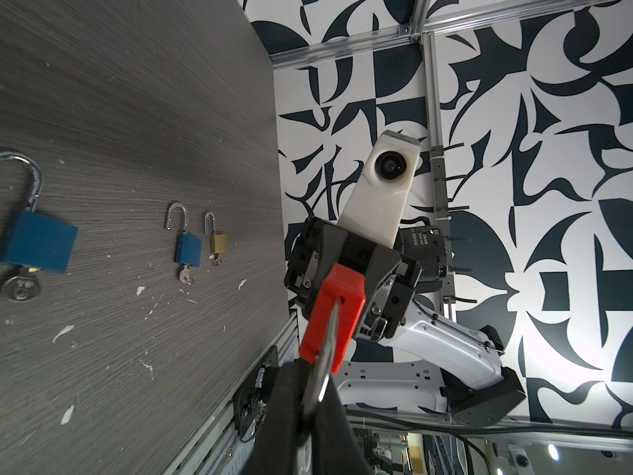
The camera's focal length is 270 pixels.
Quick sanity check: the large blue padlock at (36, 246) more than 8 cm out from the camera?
yes
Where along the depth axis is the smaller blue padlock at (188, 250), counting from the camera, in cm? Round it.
34 cm
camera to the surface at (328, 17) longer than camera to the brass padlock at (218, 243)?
yes
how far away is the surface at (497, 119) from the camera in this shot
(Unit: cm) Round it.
73 cm
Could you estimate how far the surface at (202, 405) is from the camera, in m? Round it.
0.37 m
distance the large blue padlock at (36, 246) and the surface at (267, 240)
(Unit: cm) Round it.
48 cm
